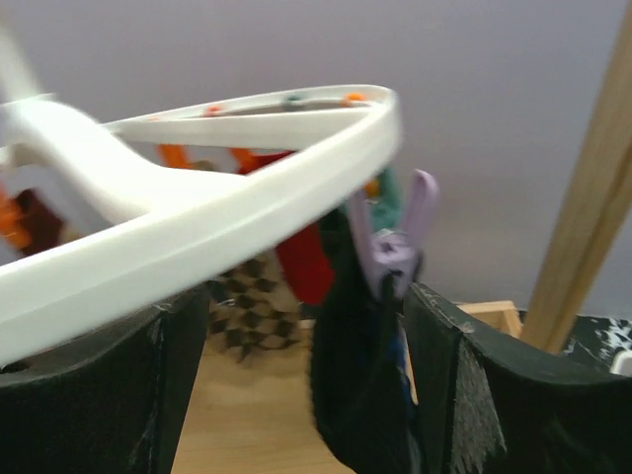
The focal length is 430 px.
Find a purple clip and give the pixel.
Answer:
[391, 248]

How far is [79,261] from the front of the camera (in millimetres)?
94

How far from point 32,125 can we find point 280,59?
0.34 meters

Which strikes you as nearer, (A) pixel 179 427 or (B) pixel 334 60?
(A) pixel 179 427

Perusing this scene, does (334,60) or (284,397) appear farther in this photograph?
(284,397)

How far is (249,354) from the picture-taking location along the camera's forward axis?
649mm

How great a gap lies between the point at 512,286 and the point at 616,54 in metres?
0.45

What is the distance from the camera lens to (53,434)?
0.06 m

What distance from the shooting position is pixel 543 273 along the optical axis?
1.167 feet

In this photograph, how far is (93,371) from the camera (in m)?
0.08

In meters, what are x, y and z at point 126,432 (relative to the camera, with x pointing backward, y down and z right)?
(-0.088, 0.040, -0.039)

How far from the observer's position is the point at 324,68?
471 millimetres

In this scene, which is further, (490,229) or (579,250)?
(490,229)

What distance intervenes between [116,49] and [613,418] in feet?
1.99

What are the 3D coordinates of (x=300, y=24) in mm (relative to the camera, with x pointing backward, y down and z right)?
(-447, -222, -16)

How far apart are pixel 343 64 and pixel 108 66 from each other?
0.998 feet

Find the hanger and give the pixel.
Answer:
(204, 227)

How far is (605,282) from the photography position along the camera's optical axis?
556 millimetres

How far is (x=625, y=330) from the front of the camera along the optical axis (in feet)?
1.87
